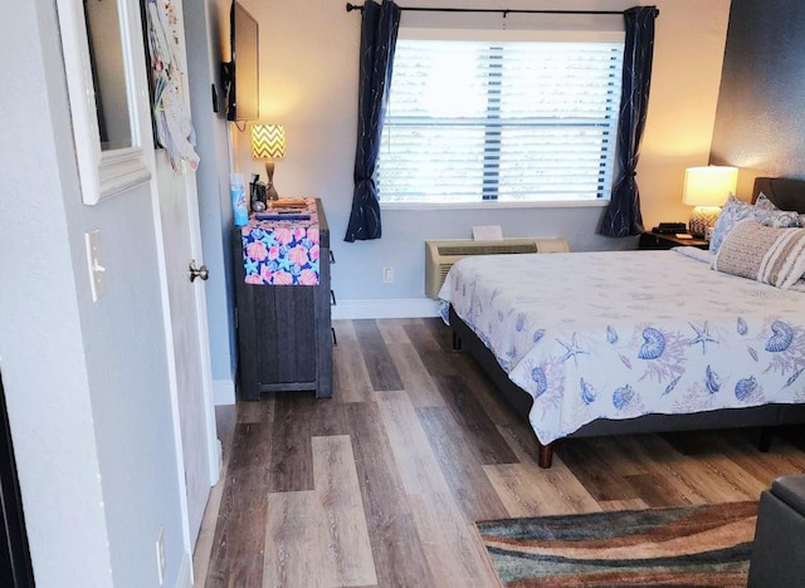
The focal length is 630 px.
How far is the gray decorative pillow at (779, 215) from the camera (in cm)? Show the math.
Edge pixels: (753, 205), (802, 225)
Actual span ~ 29.8 cm
Apparent span = sqrt((802 - 753)**2 + (225 - 205)**2) = 53 px
Distance = focal length * actual span / apparent span = 630 * 29.8 / 53 = 354.2 cm
